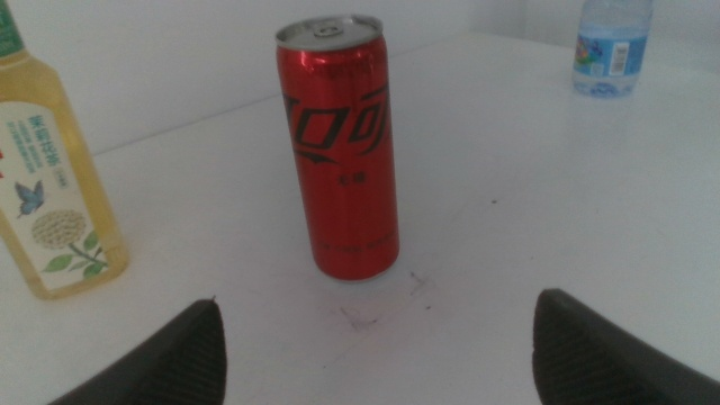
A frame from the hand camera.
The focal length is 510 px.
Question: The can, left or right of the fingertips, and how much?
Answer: Left by 1.3 cm.

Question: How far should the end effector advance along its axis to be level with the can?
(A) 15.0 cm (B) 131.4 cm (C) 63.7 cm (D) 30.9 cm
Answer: (A) 15.0 cm

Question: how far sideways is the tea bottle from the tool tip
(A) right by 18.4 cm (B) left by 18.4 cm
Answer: (B) left by 18.4 cm

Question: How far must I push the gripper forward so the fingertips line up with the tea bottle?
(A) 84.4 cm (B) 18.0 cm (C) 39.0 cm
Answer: (B) 18.0 cm

